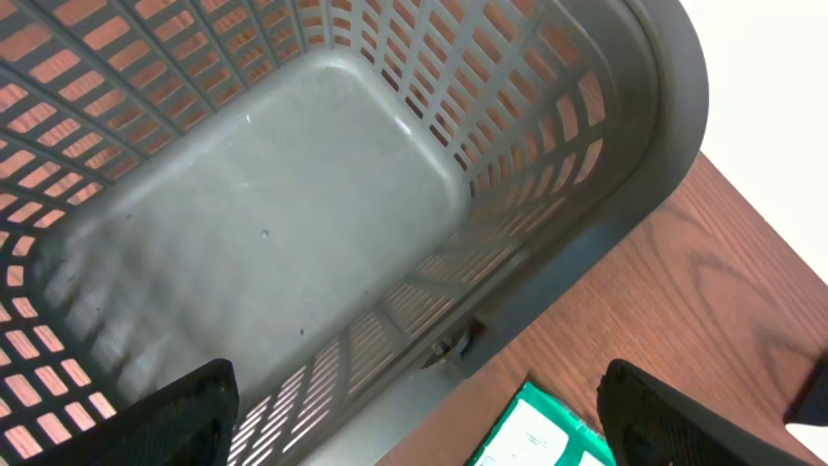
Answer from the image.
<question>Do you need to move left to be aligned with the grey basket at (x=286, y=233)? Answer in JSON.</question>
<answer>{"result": true}</answer>
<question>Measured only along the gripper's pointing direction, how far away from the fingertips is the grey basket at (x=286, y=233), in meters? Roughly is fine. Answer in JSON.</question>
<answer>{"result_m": 0.29}</answer>
